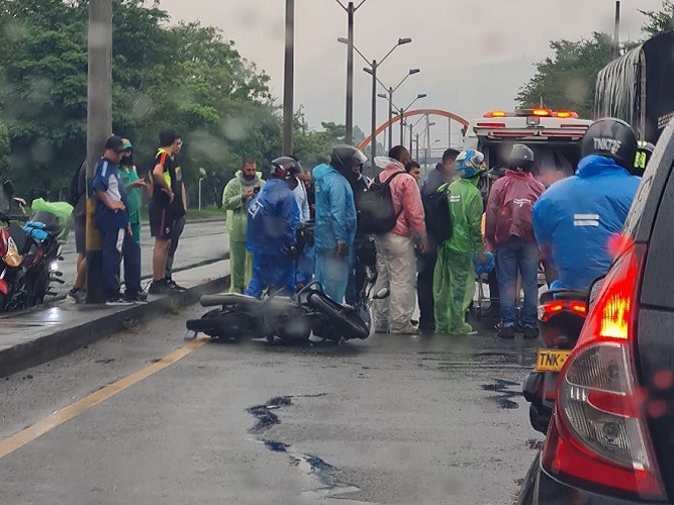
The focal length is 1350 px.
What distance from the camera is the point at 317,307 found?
11093mm

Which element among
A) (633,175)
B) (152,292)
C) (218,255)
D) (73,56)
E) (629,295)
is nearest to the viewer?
(629,295)

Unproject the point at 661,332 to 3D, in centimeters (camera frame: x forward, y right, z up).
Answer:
(273, 66, -16)

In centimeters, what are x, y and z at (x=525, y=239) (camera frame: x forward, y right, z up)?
(1205, 169, 11)

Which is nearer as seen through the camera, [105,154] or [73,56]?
[105,154]

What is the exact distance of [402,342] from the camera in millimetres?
11830

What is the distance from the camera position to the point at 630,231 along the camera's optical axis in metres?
2.98

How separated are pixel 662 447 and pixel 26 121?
2492 inches

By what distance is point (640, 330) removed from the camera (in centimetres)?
275

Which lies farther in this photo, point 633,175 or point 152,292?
point 152,292

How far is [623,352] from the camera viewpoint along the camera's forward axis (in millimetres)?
2754

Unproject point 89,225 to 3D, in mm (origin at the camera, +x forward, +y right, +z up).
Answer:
(13000, -2391, 259)

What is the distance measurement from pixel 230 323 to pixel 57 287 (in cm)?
546

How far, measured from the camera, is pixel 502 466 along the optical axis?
20.7ft

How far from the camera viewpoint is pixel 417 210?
1240 cm

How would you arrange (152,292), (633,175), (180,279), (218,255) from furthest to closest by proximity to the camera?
(218,255), (180,279), (152,292), (633,175)

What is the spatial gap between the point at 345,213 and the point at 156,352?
7.43 ft

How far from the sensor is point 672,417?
2.72 metres

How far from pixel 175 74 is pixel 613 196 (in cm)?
6980

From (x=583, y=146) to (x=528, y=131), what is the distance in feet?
29.4

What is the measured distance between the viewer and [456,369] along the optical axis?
10.0 metres

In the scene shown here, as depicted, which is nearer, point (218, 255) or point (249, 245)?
point (249, 245)

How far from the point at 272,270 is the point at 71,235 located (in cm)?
2461
